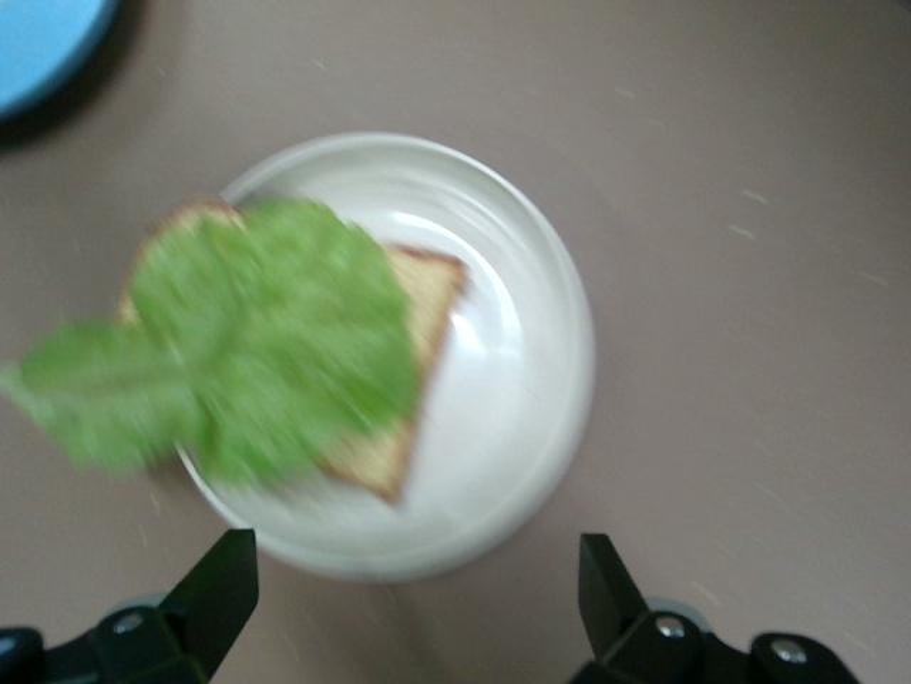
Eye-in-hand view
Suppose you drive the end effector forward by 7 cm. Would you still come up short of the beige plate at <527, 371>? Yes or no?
yes
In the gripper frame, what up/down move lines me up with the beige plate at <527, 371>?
3.6 cm up
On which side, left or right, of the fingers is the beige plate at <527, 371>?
right
